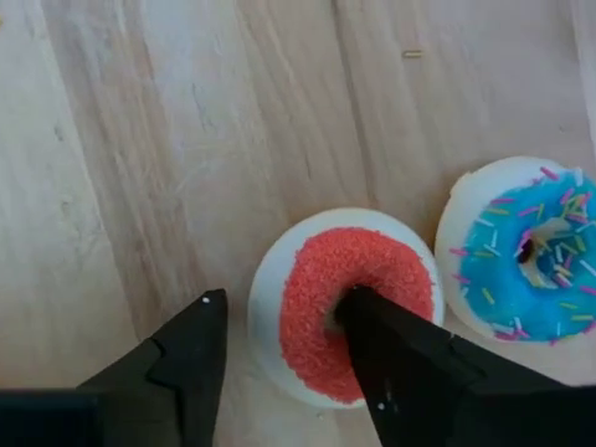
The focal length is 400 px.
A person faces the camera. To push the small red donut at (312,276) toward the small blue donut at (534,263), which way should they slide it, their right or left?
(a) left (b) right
(a) left
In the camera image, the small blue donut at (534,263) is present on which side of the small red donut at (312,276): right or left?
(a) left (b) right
(b) right
